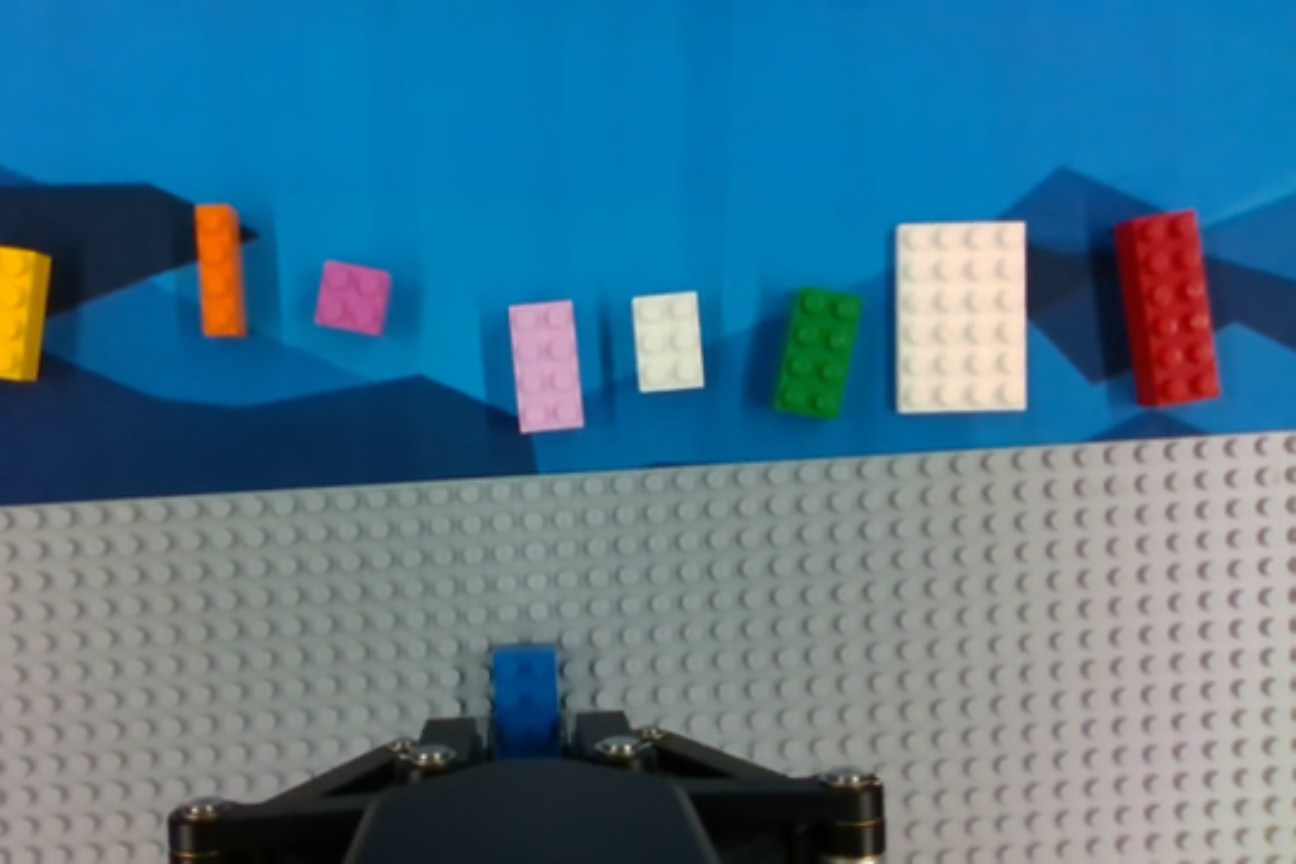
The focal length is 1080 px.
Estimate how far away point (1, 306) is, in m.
0.271
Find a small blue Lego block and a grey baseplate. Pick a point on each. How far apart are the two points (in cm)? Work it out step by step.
Small blue Lego block: at (524, 670), depth ≈ 27.4 cm
Grey baseplate: at (985, 622), depth ≈ 28.6 cm
Gap across the image ≈ 12.1 cm
Depth gap = 28.6 - 27.4 = 1.2 cm
Straight-line distance = √(gap across the image² + depth gap²) = √(12.1² + 1.2²) = 12.2 cm
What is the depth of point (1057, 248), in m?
0.284
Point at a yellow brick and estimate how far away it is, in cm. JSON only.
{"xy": [3, 289], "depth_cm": 27.1}
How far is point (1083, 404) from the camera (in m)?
0.285
